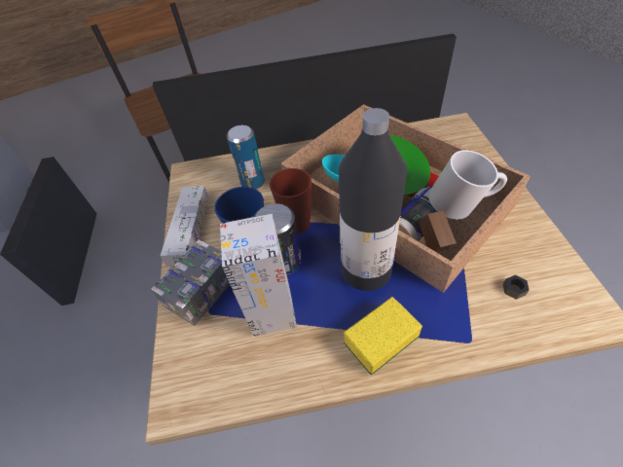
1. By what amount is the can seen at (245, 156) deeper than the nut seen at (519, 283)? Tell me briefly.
About 0.12 meters further away.
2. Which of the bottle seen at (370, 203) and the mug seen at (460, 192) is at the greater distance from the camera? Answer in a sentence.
The farther one is the mug.
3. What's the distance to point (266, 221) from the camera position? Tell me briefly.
Estimated at 0.49 meters.
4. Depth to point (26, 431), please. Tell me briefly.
Roughly 1.42 meters.
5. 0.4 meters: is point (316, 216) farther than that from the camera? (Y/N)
Y.
